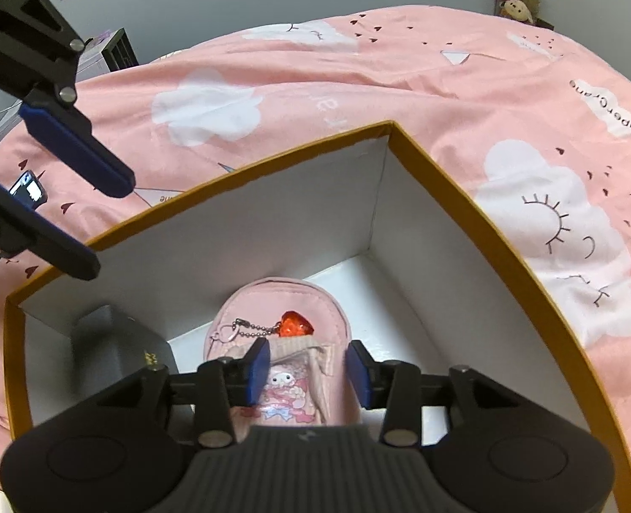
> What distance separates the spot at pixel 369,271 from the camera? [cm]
The spot at pixel 369,271 sits about 22.0 cm away.
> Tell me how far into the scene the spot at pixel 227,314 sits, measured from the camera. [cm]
The camera is 16.6 cm from the spot at pixel 227,314.
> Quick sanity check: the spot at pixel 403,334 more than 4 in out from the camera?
Yes.
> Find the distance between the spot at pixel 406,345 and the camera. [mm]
It's 192 mm away.
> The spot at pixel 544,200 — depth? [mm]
Close to 218 mm.
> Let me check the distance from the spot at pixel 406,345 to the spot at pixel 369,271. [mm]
About 58 mm.
